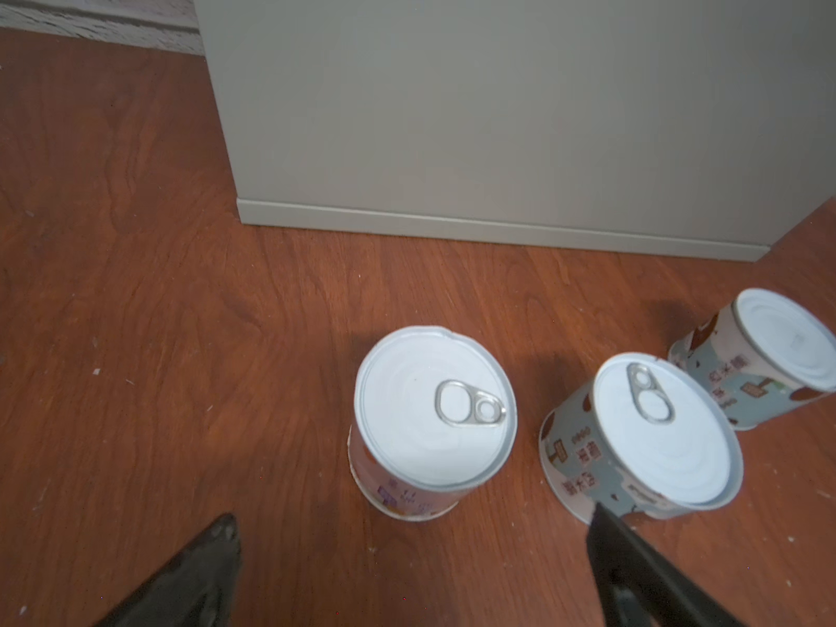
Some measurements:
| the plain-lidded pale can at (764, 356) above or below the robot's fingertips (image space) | Above |
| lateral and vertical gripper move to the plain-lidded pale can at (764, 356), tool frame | Right 22.0 cm, down 2.5 cm |
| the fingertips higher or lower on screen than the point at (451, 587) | Higher |
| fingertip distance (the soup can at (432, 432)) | 5.9 cm |
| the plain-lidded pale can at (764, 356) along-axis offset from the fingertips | 12.4 cm |
